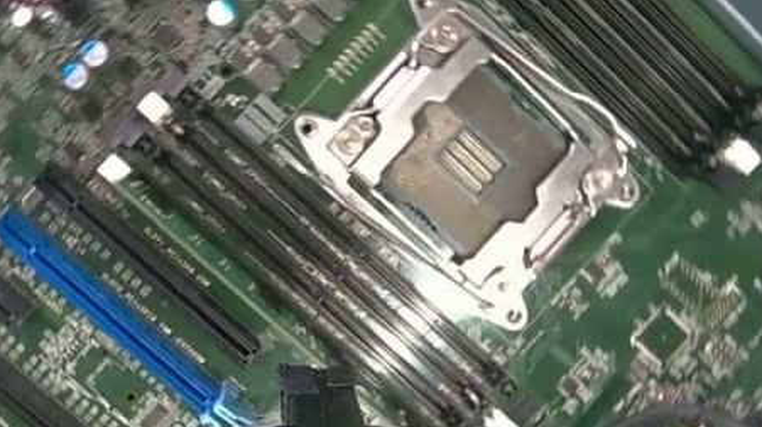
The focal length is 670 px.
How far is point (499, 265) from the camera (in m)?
0.221
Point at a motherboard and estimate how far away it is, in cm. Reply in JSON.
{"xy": [343, 90], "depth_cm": 22.1}
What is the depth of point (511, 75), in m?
0.220
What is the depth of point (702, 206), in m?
0.228
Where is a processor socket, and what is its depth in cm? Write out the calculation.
Position in the image: (467, 152)
Opposite edges: (377, 76), (571, 235)
Size in the image = sqrt((571 - 377)**2 + (235 - 76)**2) = 251 px
True size ~ 8.4 cm
Depth = focal length * true size / size in the image = 670 * 8.4 / 251 = 22.4 cm
